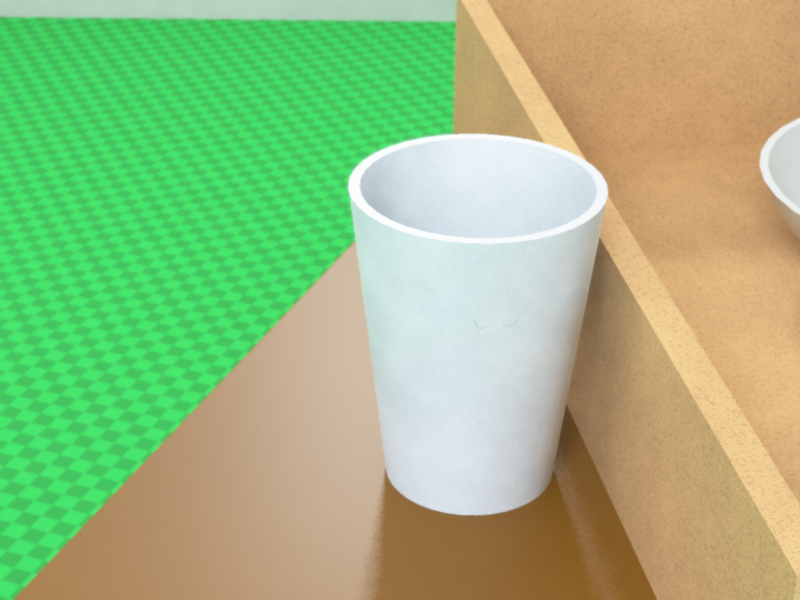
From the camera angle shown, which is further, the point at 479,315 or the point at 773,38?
the point at 773,38

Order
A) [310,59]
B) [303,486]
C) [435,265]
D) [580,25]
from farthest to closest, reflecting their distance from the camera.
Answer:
1. [310,59]
2. [580,25]
3. [303,486]
4. [435,265]

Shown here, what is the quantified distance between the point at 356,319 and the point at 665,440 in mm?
187

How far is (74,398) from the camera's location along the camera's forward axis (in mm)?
1970

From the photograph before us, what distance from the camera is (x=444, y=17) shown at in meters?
3.042

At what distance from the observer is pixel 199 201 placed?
241.4cm

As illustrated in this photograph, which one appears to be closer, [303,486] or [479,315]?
[479,315]

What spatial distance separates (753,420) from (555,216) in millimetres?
102

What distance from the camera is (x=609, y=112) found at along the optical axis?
2.534 ft

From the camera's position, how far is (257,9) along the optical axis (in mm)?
3038

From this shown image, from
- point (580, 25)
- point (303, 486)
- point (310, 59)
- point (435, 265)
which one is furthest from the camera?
point (310, 59)

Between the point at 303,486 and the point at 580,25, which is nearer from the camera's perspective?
the point at 303,486

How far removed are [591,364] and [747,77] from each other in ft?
0.833

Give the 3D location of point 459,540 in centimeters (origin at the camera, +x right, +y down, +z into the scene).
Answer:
(1.8, 7.2, 53.6)

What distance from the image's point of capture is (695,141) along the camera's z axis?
0.786 m

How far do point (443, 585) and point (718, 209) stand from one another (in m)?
0.272

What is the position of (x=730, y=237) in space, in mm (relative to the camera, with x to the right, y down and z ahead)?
(130, -25, 710)

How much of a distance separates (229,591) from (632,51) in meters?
0.343

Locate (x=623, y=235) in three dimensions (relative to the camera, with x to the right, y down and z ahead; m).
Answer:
(0.068, -0.020, 0.548)

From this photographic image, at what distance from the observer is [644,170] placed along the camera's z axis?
76.5cm

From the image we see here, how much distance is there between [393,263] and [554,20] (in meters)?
0.272

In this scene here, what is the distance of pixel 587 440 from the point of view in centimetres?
58.0

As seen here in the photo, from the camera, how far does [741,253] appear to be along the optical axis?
0.697 m
